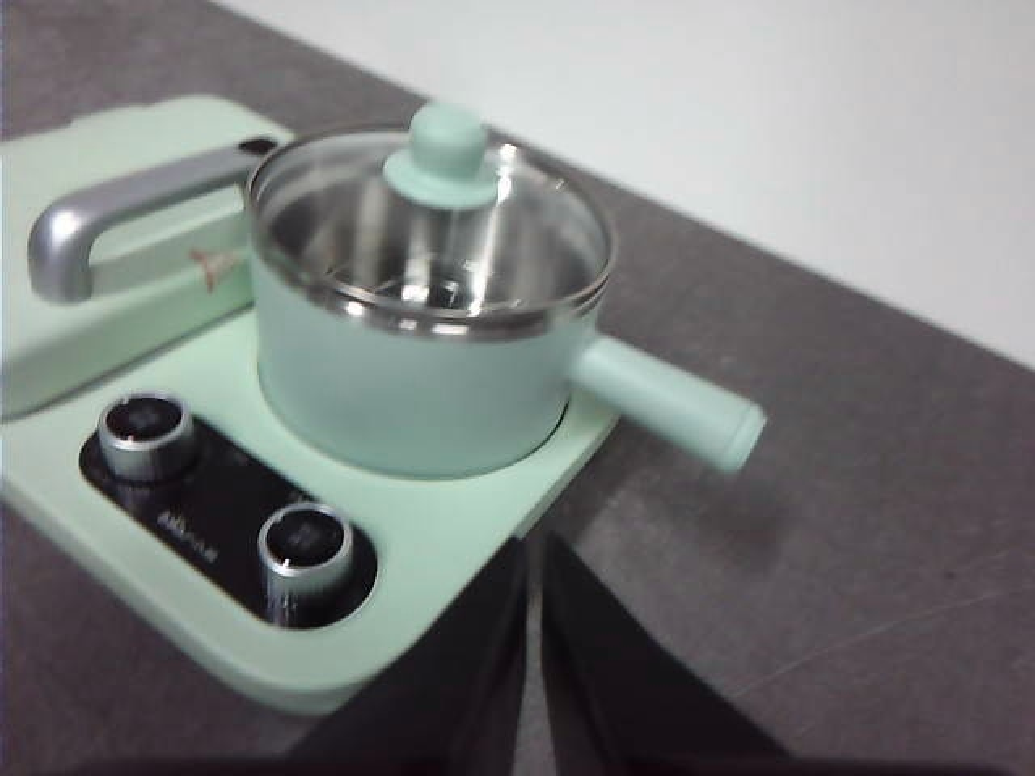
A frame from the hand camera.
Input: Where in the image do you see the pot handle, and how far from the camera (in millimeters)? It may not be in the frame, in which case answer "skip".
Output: [667, 403], 298 mm
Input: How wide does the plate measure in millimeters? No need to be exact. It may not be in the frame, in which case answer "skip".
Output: skip
